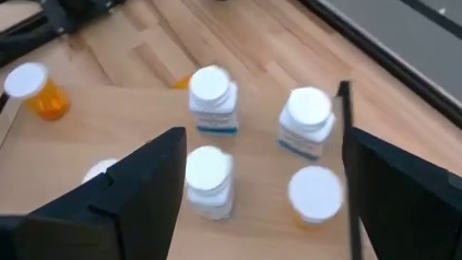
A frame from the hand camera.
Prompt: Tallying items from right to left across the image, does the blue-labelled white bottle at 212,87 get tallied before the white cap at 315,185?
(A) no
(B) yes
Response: A

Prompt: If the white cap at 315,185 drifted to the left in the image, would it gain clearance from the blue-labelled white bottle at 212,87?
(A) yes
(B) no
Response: B

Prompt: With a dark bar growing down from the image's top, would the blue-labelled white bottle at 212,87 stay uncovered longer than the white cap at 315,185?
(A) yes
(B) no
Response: B

